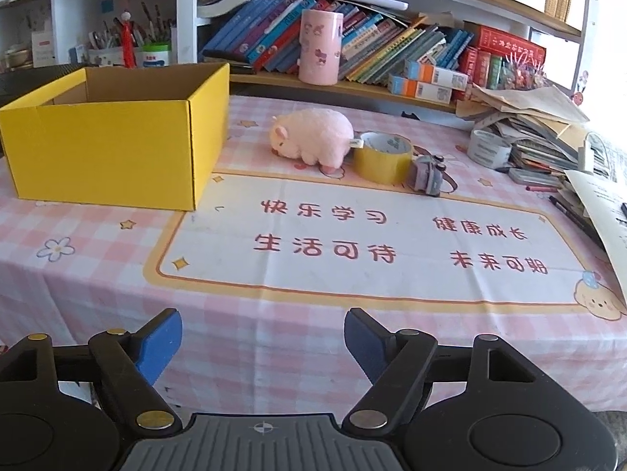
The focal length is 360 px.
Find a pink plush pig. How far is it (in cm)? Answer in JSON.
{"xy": [313, 141], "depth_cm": 43.7}
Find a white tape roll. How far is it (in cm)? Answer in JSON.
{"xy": [488, 148], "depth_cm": 51.8}
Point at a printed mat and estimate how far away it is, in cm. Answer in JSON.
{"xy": [372, 241], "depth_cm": 34.5}
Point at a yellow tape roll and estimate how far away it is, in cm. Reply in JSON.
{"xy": [384, 156], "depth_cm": 42.7}
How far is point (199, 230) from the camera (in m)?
0.345
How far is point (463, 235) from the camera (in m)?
0.360
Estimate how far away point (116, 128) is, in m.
0.316
